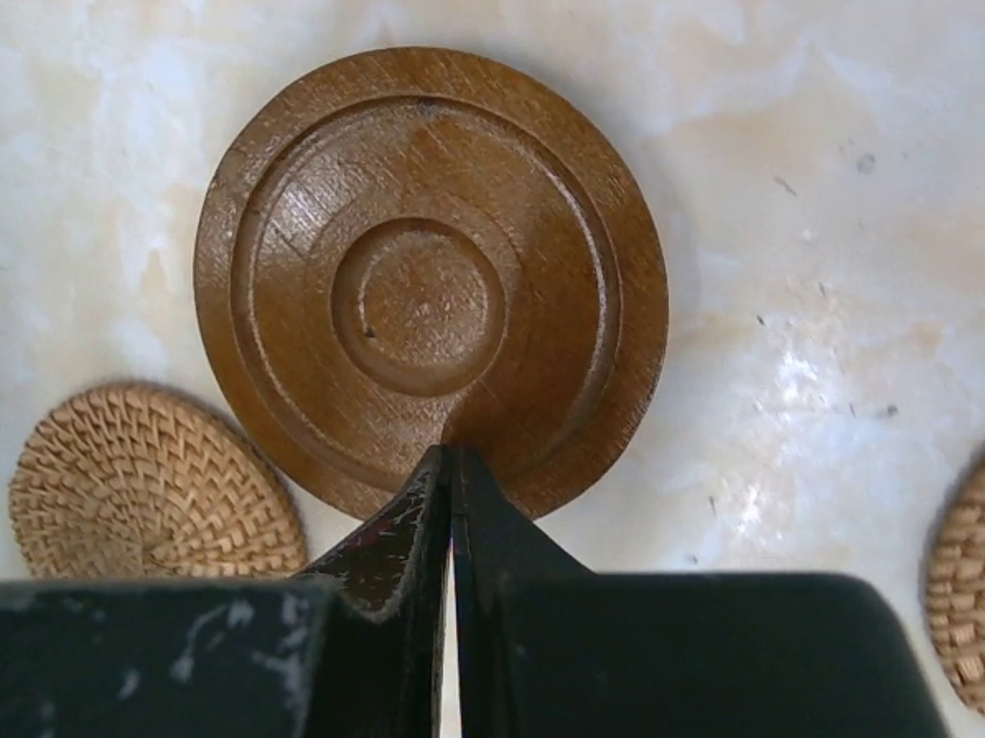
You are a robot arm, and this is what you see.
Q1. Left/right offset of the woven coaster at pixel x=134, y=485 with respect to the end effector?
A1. 9.2 cm to the left.

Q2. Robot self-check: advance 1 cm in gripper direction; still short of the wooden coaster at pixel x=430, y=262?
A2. Yes.

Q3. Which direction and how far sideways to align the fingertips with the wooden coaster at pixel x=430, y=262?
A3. 0.4 cm to the left.

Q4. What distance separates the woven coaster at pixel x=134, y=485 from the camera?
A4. 18.3 cm.

